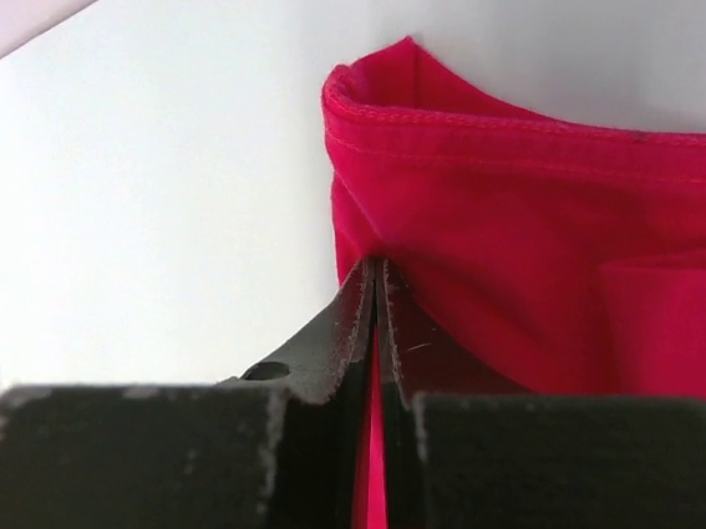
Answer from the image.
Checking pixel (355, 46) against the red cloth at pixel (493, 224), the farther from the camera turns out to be pixel (355, 46).
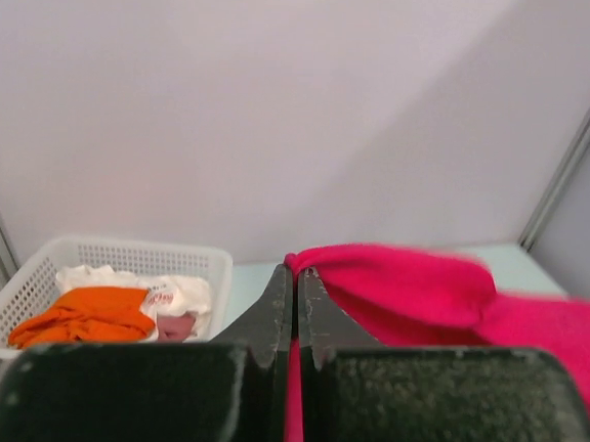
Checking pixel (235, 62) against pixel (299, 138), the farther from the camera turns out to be pixel (299, 138).
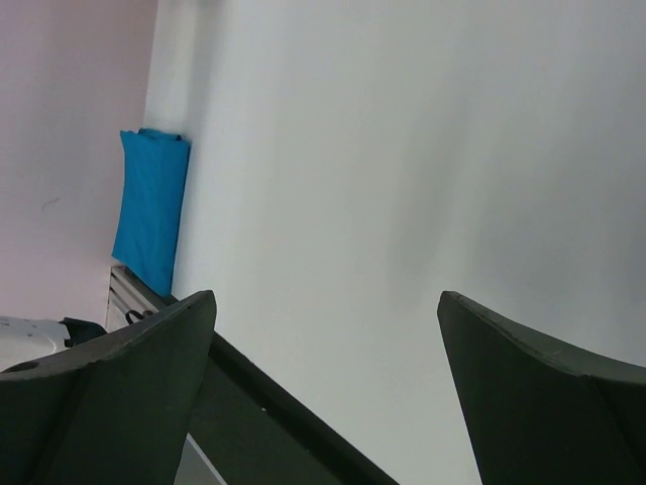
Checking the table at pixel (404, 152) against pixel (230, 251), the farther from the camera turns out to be pixel (230, 251).
